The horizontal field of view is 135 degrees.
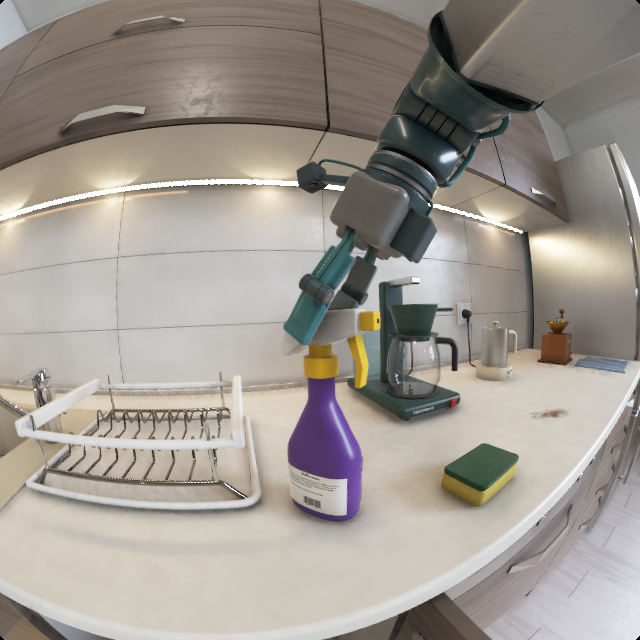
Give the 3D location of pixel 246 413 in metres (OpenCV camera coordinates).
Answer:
(-0.164, 0.209, 0.566)

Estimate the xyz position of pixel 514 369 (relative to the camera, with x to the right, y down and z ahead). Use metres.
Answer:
(0.685, 0.174, 0.773)

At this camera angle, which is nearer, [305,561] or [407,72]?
[305,561]

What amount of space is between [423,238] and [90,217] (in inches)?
35.69

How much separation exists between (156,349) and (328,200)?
0.681m

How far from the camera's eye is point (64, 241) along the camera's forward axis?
21.63 inches

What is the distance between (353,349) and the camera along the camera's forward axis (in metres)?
0.229

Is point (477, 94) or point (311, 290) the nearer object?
point (477, 94)

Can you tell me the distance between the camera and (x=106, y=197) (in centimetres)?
58.8

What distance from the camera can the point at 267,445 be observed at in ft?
1.373

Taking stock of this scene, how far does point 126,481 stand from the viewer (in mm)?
221

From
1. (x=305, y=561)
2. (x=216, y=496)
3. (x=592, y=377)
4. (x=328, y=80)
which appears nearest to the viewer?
(x=305, y=561)

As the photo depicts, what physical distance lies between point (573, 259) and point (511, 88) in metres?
1.327

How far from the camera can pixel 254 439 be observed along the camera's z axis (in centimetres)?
44.0

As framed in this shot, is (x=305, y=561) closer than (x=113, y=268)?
Yes

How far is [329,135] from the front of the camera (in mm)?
501

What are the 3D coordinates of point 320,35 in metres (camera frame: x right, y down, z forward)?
(0.001, -0.786, 0.451)

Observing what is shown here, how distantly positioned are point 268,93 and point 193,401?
753 millimetres

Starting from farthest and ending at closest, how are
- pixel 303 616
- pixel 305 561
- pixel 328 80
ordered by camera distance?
pixel 328 80 → pixel 305 561 → pixel 303 616

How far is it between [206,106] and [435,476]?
0.749 metres

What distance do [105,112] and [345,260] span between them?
58.1cm

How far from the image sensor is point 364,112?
19.32 inches

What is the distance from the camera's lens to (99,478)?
209mm
